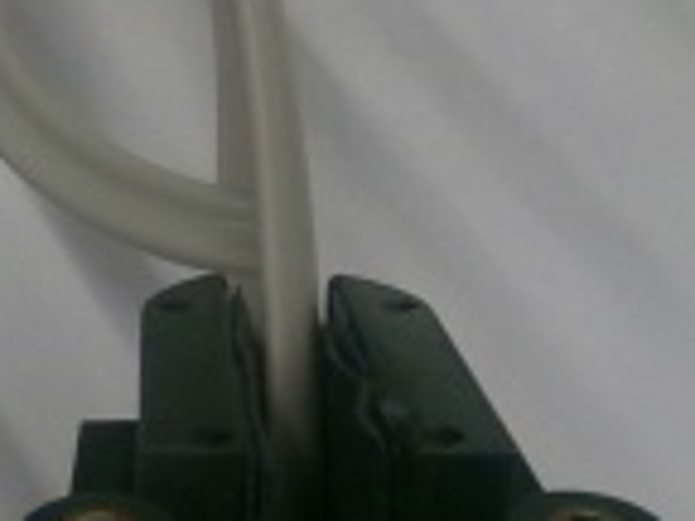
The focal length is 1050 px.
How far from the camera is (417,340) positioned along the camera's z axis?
9.4 cm

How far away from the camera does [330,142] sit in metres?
0.18

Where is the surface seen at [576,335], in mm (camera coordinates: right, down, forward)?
(36, 12, 177)

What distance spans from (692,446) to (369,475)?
0.343 feet

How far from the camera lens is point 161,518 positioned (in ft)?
0.24

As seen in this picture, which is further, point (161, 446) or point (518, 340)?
point (518, 340)

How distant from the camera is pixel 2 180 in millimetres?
165

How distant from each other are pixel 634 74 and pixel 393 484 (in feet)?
0.49

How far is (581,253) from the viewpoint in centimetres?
18.6

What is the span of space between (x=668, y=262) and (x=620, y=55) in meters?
0.05

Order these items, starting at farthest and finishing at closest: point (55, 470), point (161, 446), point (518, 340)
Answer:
1. point (518, 340)
2. point (55, 470)
3. point (161, 446)

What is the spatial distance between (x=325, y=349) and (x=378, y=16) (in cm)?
11.9

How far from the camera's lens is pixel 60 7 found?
0.19 m

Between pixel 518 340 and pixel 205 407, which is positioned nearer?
pixel 205 407

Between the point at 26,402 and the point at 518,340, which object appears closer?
the point at 26,402

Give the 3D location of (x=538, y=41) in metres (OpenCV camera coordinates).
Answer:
(0.035, -0.042, 0.210)

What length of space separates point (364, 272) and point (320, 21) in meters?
0.05

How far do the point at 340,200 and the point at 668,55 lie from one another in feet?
0.26

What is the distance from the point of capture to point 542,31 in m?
0.21

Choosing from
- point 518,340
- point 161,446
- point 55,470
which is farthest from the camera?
point 518,340

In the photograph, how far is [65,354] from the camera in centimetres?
15.3

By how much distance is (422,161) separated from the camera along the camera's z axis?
0.617 feet

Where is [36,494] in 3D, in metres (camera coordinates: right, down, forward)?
(-0.044, 0.033, 0.141)
